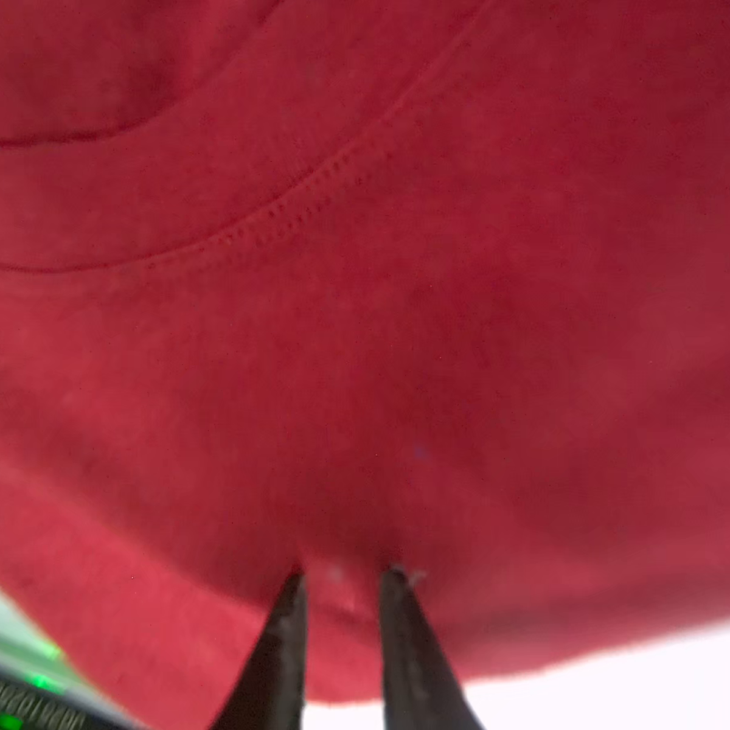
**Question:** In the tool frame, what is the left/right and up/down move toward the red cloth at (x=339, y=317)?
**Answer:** left: 0.2 centimeters and up: 5.8 centimeters

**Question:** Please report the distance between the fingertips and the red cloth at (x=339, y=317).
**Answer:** approx. 6.0 centimeters

